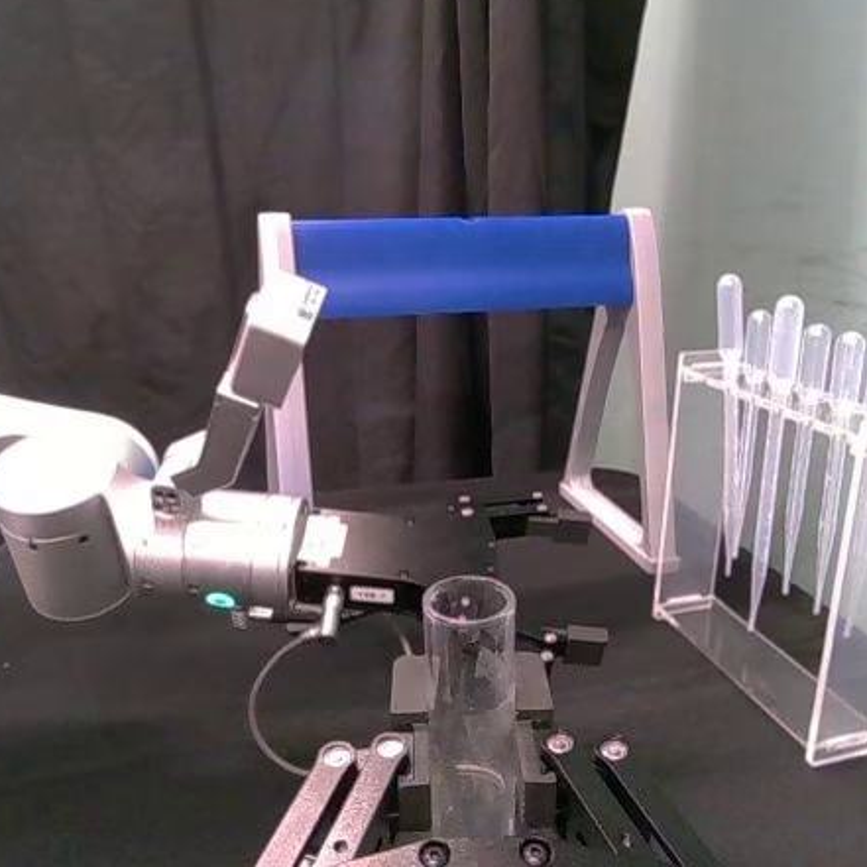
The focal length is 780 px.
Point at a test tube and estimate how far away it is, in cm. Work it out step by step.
Position in the image: (468, 610)
Opposite edges: (431, 707), (514, 705)
Apparent size = sqrt((514 - 431)^2 + (707 - 705)^2) = 83 px
Real size: about 1.6 cm
Depth = focal length * real size / apparent size = 780 * 1.6 / 83 = 15.0 cm
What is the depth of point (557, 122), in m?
0.884
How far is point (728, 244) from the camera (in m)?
1.085
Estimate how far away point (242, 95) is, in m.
1.108
